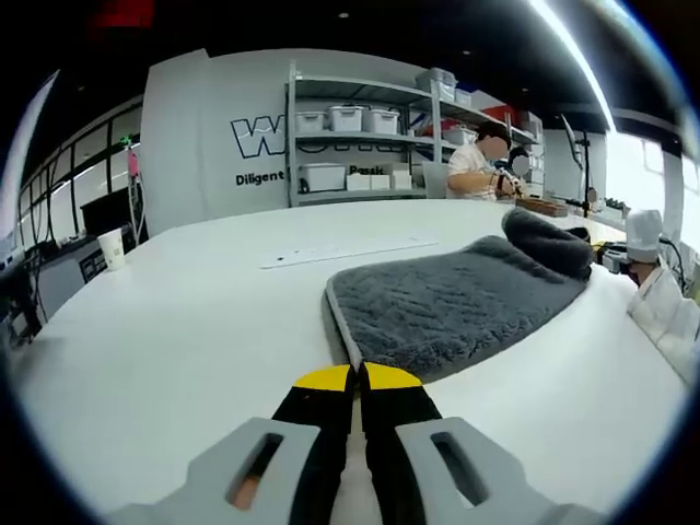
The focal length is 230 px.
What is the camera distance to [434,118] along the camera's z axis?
204.0 centimetres

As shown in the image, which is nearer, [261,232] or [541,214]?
[261,232]

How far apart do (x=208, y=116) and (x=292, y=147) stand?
4.008 feet

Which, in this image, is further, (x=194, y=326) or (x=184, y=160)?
(x=184, y=160)

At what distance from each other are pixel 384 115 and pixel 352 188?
0.81 meters

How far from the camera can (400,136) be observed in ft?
6.46

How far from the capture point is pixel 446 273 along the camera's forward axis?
0.22m

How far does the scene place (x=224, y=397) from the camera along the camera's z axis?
0.11 metres

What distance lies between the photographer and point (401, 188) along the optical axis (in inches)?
98.40

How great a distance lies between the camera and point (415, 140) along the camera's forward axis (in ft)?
6.72

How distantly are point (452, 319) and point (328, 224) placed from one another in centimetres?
42.9

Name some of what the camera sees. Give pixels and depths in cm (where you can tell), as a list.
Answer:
- white sleeve (662, 317)
- thin white strip (347, 253): 35.0 cm

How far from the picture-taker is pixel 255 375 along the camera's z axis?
0.429 feet

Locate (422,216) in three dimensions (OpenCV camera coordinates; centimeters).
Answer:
(19.9, -13.4, 64.1)

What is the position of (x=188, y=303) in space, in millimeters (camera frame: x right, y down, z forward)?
(-188, 47, 210)

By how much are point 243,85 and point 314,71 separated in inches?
33.26

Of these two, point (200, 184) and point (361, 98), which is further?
point (361, 98)

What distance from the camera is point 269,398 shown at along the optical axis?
114mm
